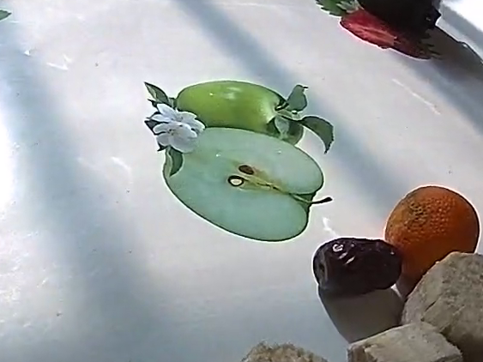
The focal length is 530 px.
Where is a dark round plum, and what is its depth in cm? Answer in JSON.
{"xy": [348, 267], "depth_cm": 15.2}
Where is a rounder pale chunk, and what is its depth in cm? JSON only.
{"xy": [467, 298], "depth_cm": 13.7}
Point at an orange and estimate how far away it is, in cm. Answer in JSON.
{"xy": [434, 220], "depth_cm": 15.8}
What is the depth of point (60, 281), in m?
0.138
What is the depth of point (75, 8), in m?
0.235
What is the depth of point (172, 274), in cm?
15.0
